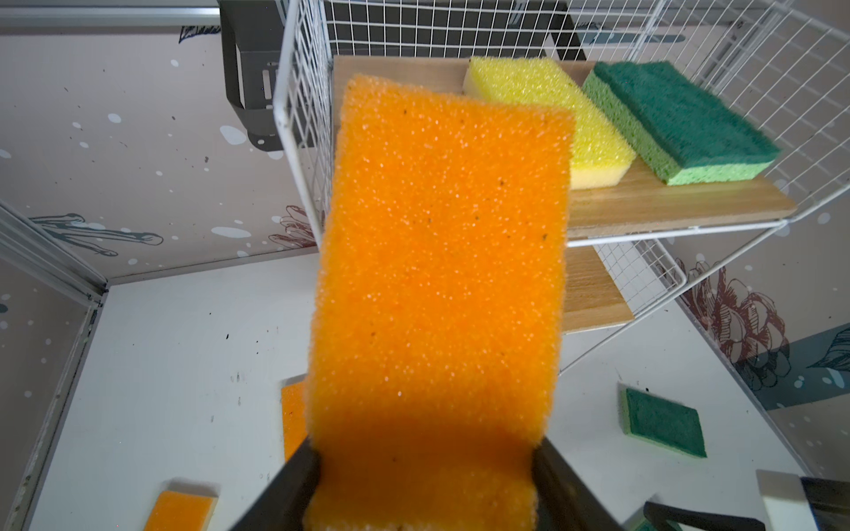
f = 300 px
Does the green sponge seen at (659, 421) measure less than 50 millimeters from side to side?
no

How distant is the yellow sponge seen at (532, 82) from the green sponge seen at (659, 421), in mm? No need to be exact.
Roughly 557 millimeters in a straight line.

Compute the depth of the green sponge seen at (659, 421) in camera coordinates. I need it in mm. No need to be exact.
That's 489 millimeters.

